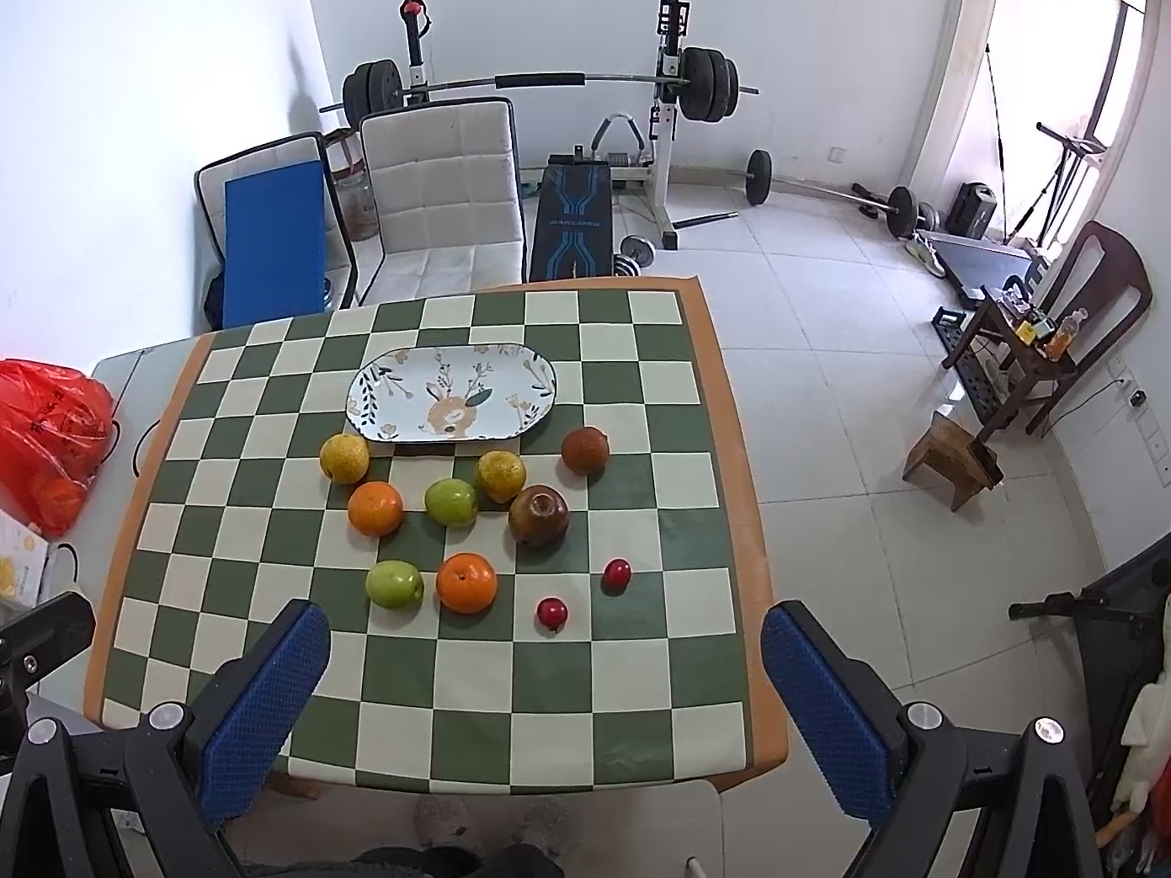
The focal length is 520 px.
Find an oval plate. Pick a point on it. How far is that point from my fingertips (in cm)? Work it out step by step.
Where the fingertips would meet: pixel (549, 597), depth ≈ 12.9 cm
Oval plate: pixel (490, 390), depth ≈ 68.1 cm
Forward = object depth - fingertip depth = 68.1 - 12.9 = 55.2 cm
Right of the fingertips ≈ -7.3 cm
Down from the fingertips ≈ -12.2 cm
Straight-line distance = √(forward² + right² + down²) = √(55.2² + (-7.3)² + (-12.2)²) = 57.0 cm
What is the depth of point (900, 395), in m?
1.581
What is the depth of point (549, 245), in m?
1.785
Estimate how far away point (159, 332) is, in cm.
102.2
